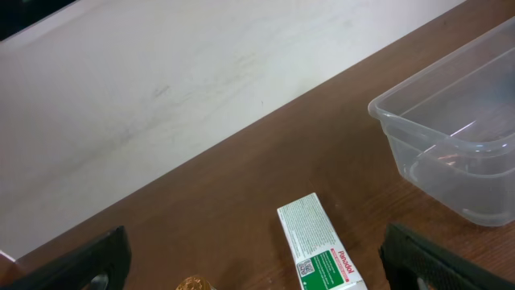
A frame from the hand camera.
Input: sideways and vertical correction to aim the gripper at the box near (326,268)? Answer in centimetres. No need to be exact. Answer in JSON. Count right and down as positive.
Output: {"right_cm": 6, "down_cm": 13}
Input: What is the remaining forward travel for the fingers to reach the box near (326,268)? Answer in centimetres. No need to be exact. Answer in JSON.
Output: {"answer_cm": 9}
